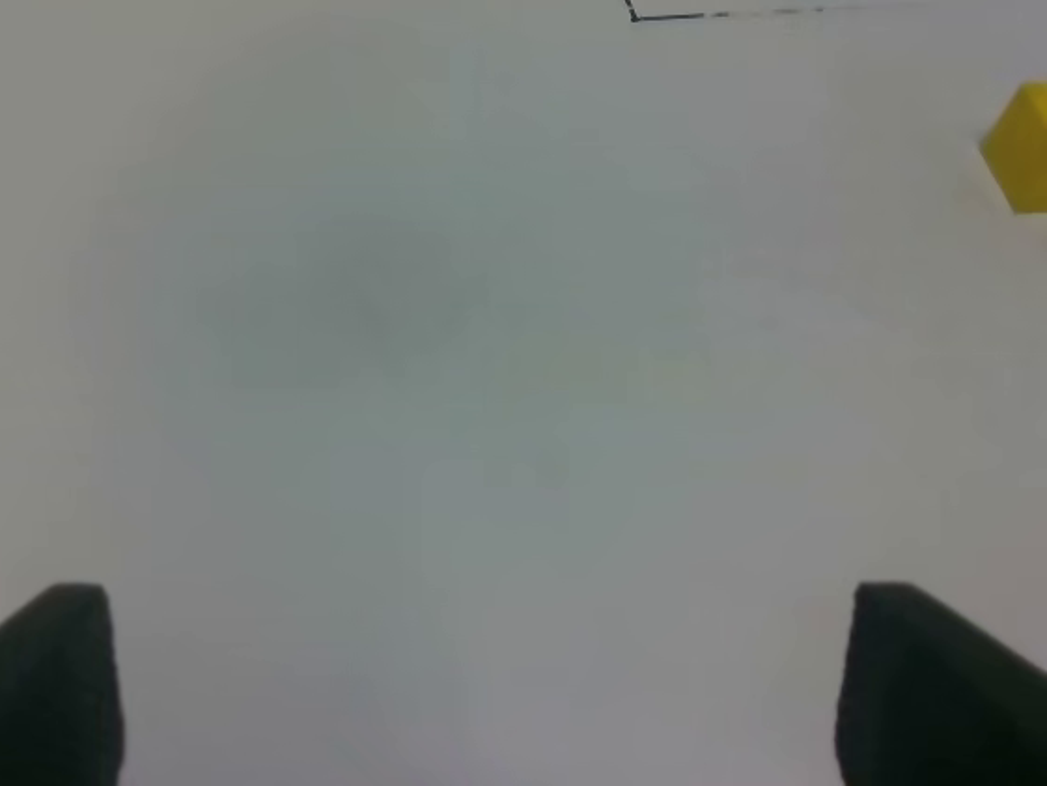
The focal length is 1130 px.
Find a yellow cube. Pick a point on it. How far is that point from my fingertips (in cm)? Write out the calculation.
Where the fingertips would meet: at (490, 620), depth ~ 12.4 cm
Yellow cube: at (1019, 148), depth ~ 46.7 cm
Ahead = object depth - fingertip depth = 46.7 - 12.4 = 34.3 cm
Right of the fingertips ~ 22.6 cm
Down from the fingertips ~ -11.0 cm
Straight-line distance = sqrt(ahead**2 + right**2 + down**2) = sqrt(34.3**2 + 22.6**2 + (-11.0)**2) = 42.5 cm
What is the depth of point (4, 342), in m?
0.403
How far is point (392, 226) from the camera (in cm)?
44.6
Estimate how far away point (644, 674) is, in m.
0.354
